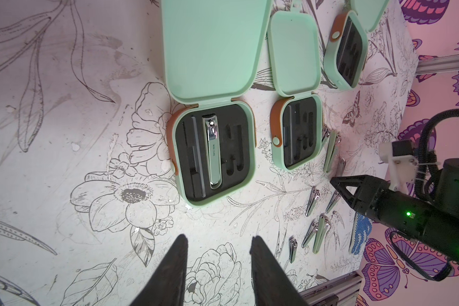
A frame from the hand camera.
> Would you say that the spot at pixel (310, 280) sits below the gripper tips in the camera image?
Yes.
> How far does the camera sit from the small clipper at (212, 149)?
The depth is 8.1 inches.
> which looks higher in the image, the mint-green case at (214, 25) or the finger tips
The mint-green case at (214, 25) is higher in the image.
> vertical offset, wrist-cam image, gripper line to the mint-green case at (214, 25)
4.2 inches up relative to the gripper axis.
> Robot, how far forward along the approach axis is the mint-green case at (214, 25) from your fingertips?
Around 4.7 inches to go.
